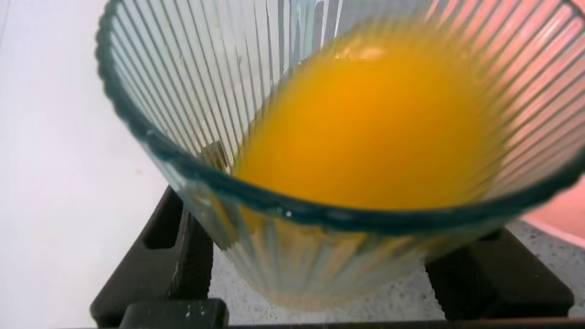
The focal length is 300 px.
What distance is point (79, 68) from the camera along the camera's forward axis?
27.4cm

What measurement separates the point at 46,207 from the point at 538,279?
377 millimetres

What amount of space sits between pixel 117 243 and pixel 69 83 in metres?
0.181

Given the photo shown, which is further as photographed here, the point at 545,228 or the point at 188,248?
the point at 545,228

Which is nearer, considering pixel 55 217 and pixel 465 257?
pixel 465 257

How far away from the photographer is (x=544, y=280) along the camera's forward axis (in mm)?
67

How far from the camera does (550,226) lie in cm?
10.5

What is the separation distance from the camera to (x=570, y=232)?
0.101 m

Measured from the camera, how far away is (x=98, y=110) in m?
0.292

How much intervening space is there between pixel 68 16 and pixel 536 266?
351mm

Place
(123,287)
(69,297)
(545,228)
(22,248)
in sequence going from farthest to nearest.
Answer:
(69,297), (22,248), (545,228), (123,287)

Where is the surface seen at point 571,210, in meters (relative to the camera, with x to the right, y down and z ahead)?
(0.109, 0.018, 0.112)

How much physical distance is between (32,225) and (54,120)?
11.0cm

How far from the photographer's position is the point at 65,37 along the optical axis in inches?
10.31

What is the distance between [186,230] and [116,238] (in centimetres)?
31.7

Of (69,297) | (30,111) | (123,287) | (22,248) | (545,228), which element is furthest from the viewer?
(69,297)

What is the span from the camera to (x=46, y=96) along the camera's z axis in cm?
26.8

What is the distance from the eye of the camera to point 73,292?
0.332 metres

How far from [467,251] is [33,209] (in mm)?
368

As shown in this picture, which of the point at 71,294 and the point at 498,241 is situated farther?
the point at 71,294

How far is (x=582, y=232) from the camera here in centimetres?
10.1

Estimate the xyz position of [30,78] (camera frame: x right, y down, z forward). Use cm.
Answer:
(-22.7, -7.6, 25.9)

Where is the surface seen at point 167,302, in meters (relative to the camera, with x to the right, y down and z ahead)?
(-0.025, 0.029, 0.062)
